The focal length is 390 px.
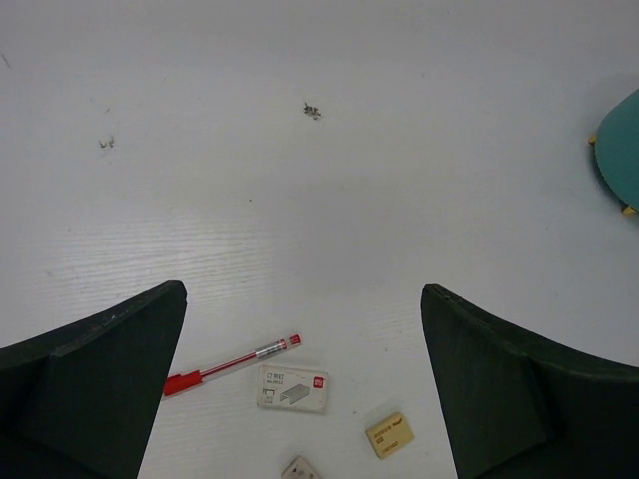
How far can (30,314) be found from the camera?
1.007 feet

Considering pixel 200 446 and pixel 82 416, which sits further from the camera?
pixel 200 446

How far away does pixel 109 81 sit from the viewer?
0.380 metres

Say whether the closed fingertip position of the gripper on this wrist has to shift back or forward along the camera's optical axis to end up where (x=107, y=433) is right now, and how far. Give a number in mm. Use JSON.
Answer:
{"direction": "back", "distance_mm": 54}

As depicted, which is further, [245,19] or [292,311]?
[245,19]

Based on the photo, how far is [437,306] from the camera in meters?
0.130

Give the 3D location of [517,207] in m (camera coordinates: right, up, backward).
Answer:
(0.209, 0.040, -0.400)

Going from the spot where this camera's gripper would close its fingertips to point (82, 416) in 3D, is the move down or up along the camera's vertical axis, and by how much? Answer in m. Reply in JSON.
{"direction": "down", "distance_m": 0.021}

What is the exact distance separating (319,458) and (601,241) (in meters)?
0.354

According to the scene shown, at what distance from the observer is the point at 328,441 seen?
0.309 meters

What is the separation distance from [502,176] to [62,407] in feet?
1.401

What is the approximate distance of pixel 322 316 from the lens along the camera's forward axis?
0.339 m

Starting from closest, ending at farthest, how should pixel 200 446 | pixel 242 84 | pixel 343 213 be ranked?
pixel 200 446, pixel 343 213, pixel 242 84

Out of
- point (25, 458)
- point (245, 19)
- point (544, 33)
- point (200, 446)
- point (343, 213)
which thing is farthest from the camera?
point (544, 33)

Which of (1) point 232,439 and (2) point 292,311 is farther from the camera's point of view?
(2) point 292,311

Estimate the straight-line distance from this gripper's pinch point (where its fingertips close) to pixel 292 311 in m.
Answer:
0.192

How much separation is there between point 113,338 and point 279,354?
236 millimetres

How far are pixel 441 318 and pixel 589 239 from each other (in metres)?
0.368

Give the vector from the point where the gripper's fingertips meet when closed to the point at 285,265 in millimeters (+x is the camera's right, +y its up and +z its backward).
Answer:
(-22, -1, -198)

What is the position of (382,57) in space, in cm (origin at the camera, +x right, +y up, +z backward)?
(7.6, 21.2, -43.6)

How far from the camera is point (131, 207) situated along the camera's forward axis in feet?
1.131

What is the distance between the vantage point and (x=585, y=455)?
6.2 cm

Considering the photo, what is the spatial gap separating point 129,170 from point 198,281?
0.408 ft

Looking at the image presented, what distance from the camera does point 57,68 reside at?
14.82 inches

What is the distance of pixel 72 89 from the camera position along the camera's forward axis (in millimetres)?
372

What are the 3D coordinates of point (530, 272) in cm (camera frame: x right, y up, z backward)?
(21.1, -2.7, -37.9)
